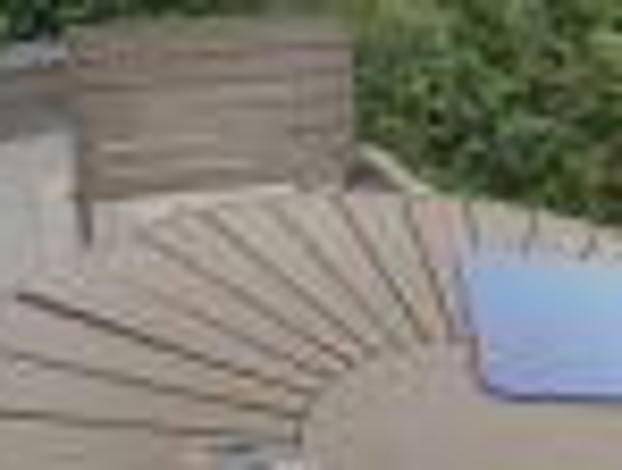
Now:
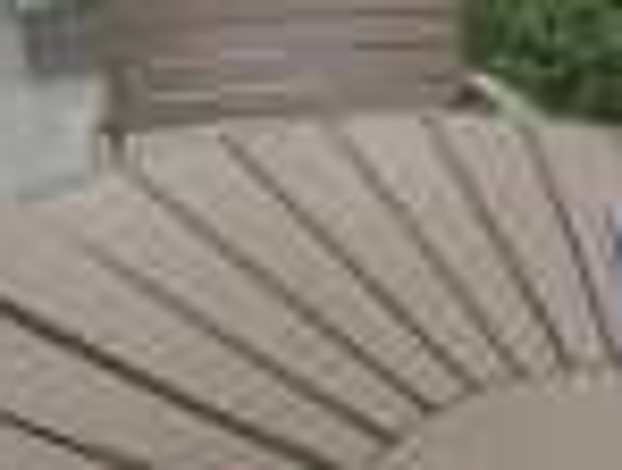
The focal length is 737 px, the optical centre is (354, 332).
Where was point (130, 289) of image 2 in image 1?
[166, 308]
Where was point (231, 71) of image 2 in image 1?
[174, 151]
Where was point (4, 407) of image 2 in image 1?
[108, 373]
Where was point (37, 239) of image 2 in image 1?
[95, 279]
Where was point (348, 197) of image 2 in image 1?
[290, 251]
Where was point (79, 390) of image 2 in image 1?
[152, 362]
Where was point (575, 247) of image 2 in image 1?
[433, 276]
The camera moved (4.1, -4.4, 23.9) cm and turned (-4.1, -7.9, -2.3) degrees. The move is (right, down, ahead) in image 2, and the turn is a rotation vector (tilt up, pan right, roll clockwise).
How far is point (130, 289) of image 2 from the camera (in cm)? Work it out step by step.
Match in image 1: (166, 308)
Lens distortion: too large to triangulate
Depth by eye ≈ 34.0 cm
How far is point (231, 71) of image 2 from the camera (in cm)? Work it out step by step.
Match in image 1: (174, 151)
Lens distortion: too large to triangulate
Depth by eye ≈ 89.4 cm
